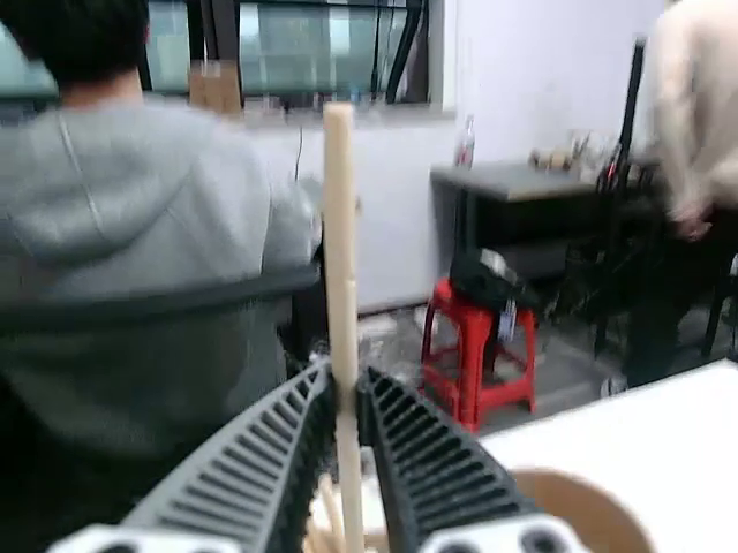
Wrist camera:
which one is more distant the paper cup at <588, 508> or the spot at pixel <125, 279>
spot at pixel <125, 279>
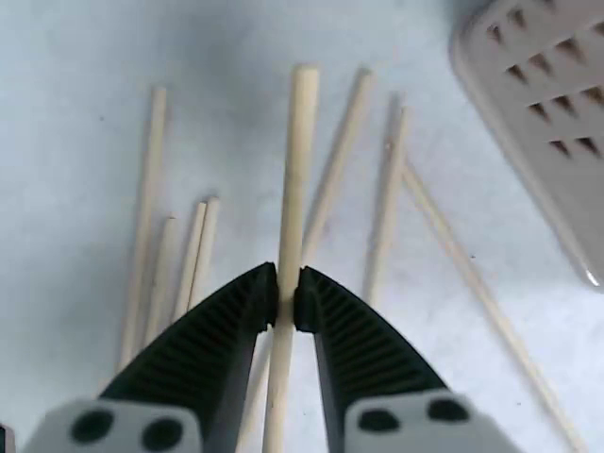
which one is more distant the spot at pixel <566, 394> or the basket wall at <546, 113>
spot at pixel <566, 394>
